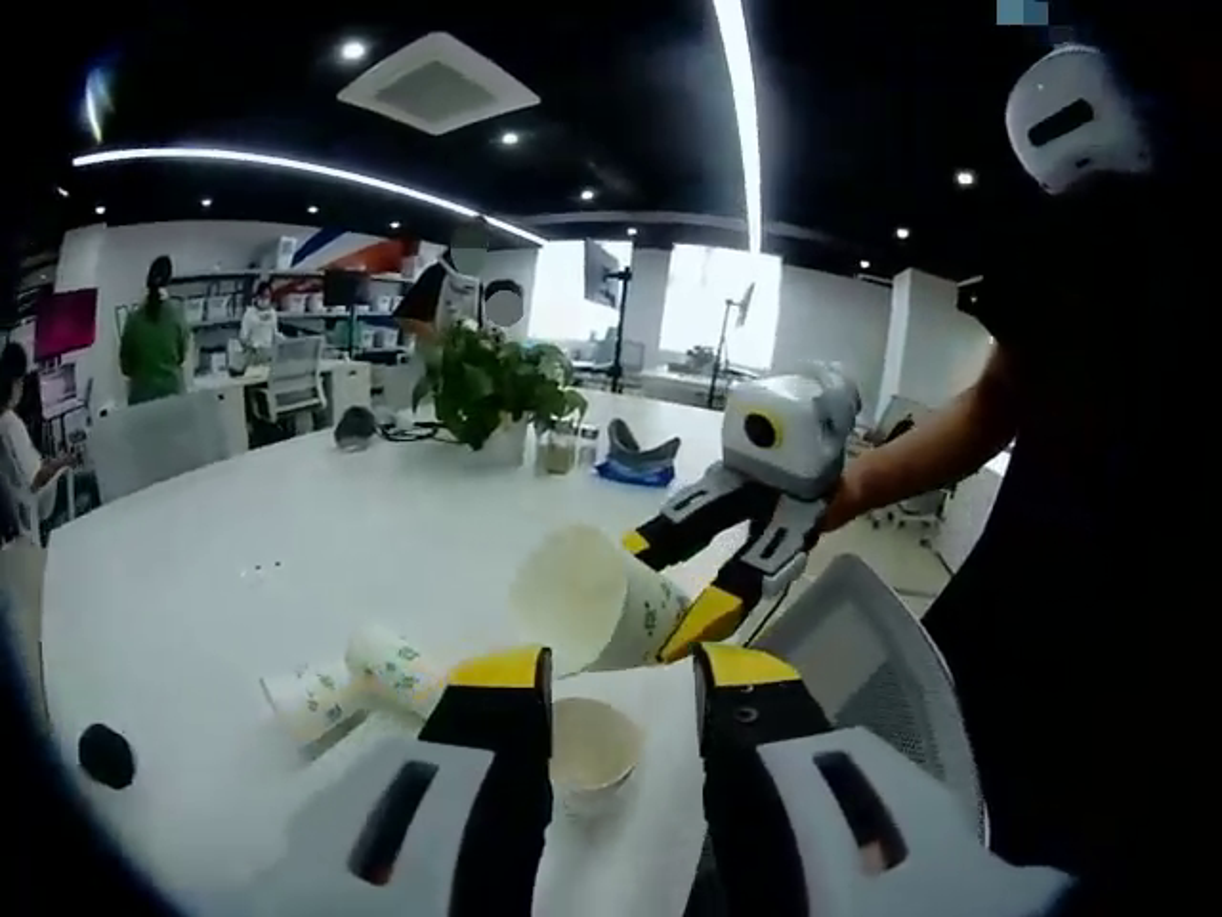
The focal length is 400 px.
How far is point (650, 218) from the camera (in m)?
4.659
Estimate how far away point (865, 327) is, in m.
4.754
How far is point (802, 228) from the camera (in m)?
4.013
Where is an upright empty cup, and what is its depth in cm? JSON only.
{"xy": [592, 747], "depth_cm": 19.2}
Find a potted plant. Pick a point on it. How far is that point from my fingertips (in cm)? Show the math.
Where the fingertips would meet: at (612, 613), depth: about 12.4 cm
Potted plant: at (493, 392), depth: about 77.2 cm
Forward = object depth - fingertip depth = 77.2 - 12.4 = 64.8 cm
Right of the fingertips: about -25.0 cm
Down from the fingertips: about -18.0 cm
Total distance = sqrt(forward^2 + right^2 + down^2) = sqrt(64.8^2 + (-25.0)^2 + (-18.0)^2) = 71.7 cm
